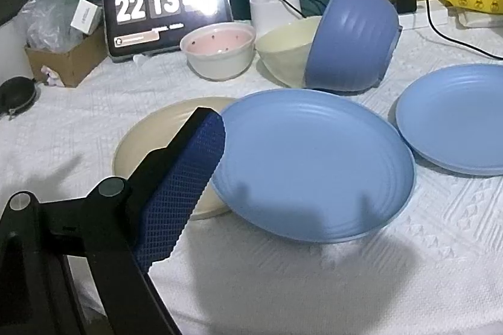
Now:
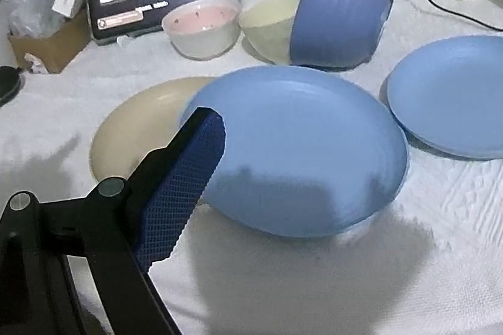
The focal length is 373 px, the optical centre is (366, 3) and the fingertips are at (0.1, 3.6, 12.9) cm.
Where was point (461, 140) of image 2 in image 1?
[464, 158]
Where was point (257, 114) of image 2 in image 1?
[272, 131]
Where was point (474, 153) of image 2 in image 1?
[475, 170]
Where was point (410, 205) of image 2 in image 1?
[417, 216]
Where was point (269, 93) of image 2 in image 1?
[283, 112]
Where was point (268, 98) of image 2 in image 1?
[281, 116]
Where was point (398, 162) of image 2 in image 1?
[405, 177]
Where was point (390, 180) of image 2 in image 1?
[398, 193]
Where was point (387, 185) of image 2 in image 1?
[395, 197]
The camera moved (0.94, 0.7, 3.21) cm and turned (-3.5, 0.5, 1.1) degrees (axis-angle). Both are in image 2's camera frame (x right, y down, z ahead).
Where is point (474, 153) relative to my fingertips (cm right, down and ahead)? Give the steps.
Match in image 1: (475, 170)
Lens distortion: too large to triangulate
Depth ≈ 28.1 cm
Right of the camera ≈ 8.9 cm
Down from the camera ≈ 12.4 cm
From the fingertips = (right, down, depth) - fingertips = (8.9, 12.4, 28.1) - (0.1, 3.6, 12.9) = (8.8, 8.8, 15.2) cm
Between the fingers? no
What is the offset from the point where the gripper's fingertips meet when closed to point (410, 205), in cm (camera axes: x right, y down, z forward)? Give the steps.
Match in image 1: (417, 216)
Lens distortion: too large to triangulate
Depth ≈ 25.8 cm
Right of the camera ≈ 3.5 cm
Down from the camera ≈ 15.7 cm
From the fingertips = (right, down, depth) - fingertips = (3.5, 15.7, 25.8) - (0.1, 3.6, 12.9) = (3.4, 12.1, 12.9) cm
Between the fingers? no
